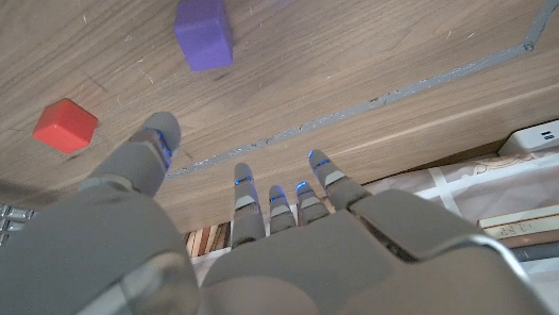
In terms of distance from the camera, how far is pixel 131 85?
28.5 cm

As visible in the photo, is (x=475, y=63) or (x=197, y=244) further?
(x=197, y=244)

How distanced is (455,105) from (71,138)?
0.53 meters

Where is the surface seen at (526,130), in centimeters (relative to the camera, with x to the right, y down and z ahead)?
(43.7, -4.3, 43.6)

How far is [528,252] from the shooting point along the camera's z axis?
38.4 cm

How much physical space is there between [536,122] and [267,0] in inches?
20.13

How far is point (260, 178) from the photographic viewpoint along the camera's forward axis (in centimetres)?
48.6

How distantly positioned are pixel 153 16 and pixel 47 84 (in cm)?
15.9

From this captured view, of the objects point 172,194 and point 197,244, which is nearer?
point 172,194

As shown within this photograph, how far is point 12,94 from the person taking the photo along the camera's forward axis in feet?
0.91

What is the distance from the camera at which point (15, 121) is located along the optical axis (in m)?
0.31

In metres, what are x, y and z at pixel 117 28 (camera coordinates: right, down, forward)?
(-0.157, -0.114, 0.234)

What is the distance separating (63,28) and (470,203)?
62.6 cm

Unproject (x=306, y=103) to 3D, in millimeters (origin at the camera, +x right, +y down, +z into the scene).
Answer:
(37, -68, 338)

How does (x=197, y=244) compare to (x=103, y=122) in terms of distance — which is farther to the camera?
(x=197, y=244)

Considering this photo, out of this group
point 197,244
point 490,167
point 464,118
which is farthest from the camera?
point 197,244

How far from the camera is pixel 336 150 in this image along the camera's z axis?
437 millimetres

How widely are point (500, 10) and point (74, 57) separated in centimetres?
44.8

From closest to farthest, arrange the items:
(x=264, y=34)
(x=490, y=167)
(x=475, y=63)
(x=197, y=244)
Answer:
(x=264, y=34)
(x=475, y=63)
(x=490, y=167)
(x=197, y=244)

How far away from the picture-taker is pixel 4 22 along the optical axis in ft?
0.72

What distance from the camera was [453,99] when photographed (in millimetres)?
362

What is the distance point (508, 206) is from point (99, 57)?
63.5cm

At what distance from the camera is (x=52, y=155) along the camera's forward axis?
1.199 ft
